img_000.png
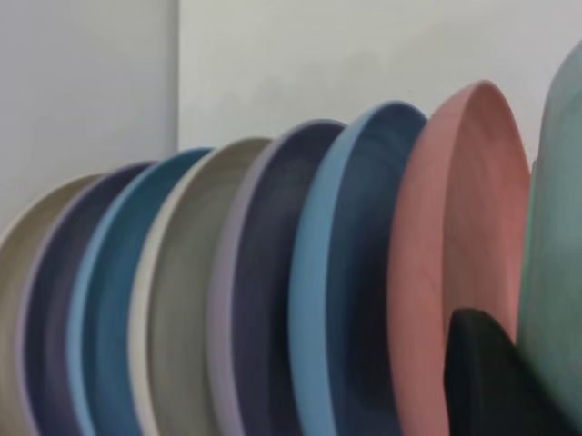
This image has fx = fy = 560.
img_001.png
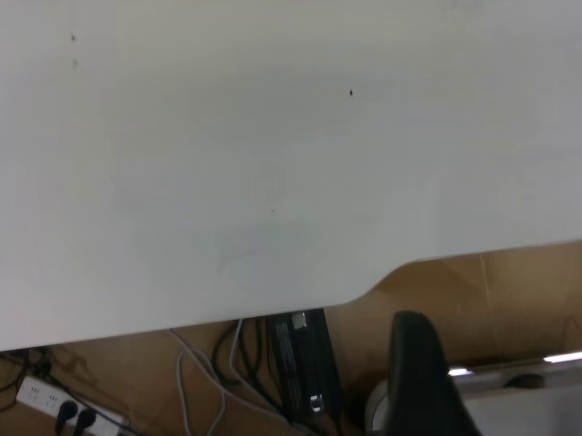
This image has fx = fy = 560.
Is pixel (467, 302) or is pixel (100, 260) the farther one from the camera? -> pixel (467, 302)
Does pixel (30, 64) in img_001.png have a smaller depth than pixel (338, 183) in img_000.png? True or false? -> False.
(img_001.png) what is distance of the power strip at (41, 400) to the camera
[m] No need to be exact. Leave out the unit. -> 1.32
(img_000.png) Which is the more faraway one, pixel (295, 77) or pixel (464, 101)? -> pixel (295, 77)
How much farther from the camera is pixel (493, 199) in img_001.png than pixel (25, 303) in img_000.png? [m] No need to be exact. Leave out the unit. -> 0.18
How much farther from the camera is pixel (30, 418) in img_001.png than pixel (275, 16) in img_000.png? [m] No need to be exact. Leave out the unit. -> 0.88
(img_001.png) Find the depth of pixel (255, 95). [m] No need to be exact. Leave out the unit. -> 0.43
